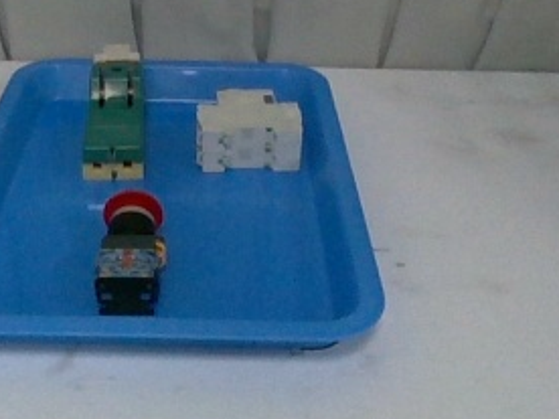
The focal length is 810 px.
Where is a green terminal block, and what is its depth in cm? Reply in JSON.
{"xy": [114, 122], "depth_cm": 61.5}
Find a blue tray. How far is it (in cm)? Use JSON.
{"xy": [272, 266], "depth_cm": 51.5}
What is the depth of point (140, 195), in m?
0.526
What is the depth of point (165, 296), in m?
0.488
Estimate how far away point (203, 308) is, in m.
0.480
